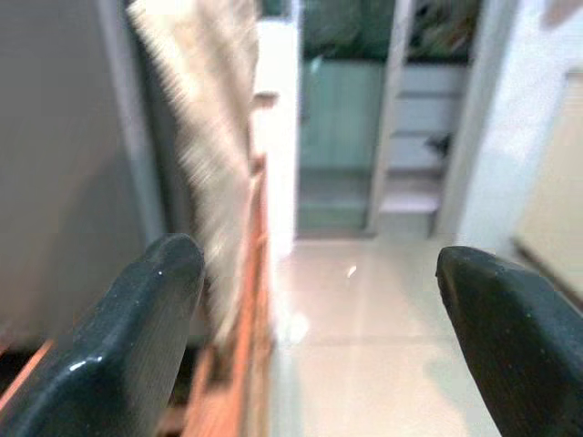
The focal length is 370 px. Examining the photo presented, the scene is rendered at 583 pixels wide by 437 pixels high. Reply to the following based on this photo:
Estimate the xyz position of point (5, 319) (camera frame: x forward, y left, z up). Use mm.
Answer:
(292, 230, -79)

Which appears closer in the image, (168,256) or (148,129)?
(168,256)

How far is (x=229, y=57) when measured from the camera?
0.249 metres

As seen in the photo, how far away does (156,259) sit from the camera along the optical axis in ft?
0.261

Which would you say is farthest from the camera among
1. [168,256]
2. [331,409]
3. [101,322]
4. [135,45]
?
[331,409]

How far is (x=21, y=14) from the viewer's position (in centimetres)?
19.2

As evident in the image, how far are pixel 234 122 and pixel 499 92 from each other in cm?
122.5

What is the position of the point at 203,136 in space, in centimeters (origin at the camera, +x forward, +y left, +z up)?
(21.4, 5.3, 4.8)

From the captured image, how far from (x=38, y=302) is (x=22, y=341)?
4.9 cm

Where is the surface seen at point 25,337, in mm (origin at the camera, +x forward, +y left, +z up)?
(301, 220, -96)

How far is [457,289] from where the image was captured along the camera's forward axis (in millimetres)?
89

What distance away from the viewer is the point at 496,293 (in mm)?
74

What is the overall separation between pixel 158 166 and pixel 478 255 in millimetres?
197

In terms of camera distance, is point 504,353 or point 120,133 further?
point 120,133

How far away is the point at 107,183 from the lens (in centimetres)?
23.8

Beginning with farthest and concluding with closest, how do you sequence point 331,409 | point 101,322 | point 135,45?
point 331,409, point 135,45, point 101,322

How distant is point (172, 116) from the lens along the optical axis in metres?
0.215

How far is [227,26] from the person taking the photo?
0.238 m

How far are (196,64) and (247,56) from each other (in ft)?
0.368

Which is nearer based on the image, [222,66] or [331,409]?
[222,66]

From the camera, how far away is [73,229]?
255mm

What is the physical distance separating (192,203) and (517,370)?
20.4cm

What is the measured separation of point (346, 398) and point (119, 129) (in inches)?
35.38
